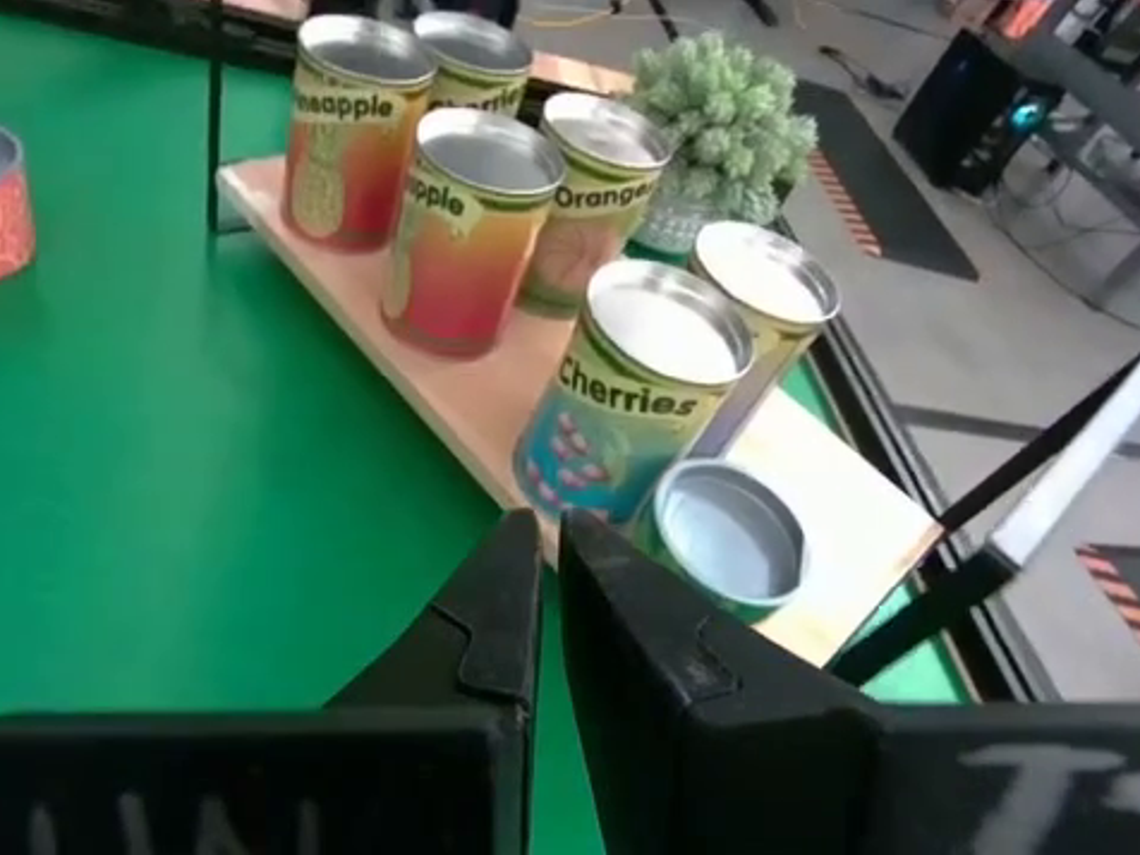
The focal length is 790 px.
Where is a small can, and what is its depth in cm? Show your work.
Location: (657, 353)
Edges: (559, 367), (697, 428)
Span in pixels = √((697 − 559)² + (428 − 367)²) = 151 px
True span ≈ 5.6 cm
Distance = focal length × true span / span in pixels = 790 × 5.6 / 151 = 29.3 cm
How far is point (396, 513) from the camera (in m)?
0.37
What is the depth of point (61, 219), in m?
0.45
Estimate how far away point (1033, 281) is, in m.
2.81
